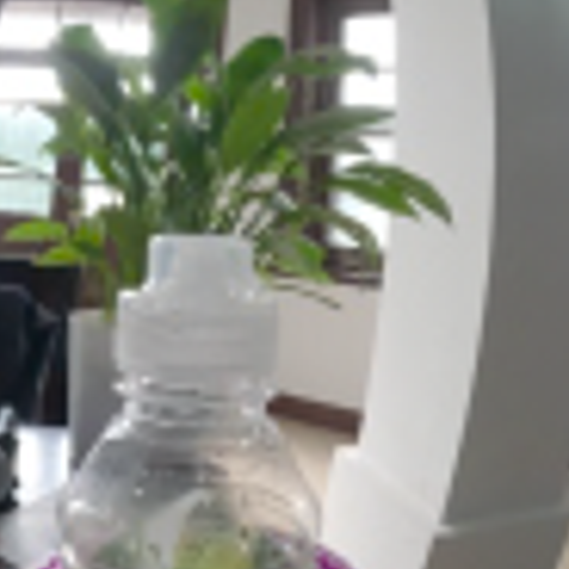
Q: Between pixel (x=3, y=114) and pixel (x=398, y=386), which is further from where the shot was taken?
A: Pixel (x=3, y=114).
Q: Pixel (x=541, y=497) — depth?
A: 1.14 metres.
Q: quick q: pixel (x=27, y=207) farther from cam than pixel (x=170, y=27)? True or false?
A: True.
Q: Is pixel (x=324, y=330) located more distant from the camera compared to pixel (x=3, y=454)? True or false?
A: True.
Q: What's the distance between pixel (x=3, y=114) and pixel (x=27, y=207)?
A: 0.69 metres.
Q: Distance between pixel (x=324, y=330) and pixel (x=541, y=497) please
A: 2.18 metres.
Q: What's the length of the vector from pixel (x=398, y=386) to pixel (x=170, y=27)?
A: 1.07 metres.
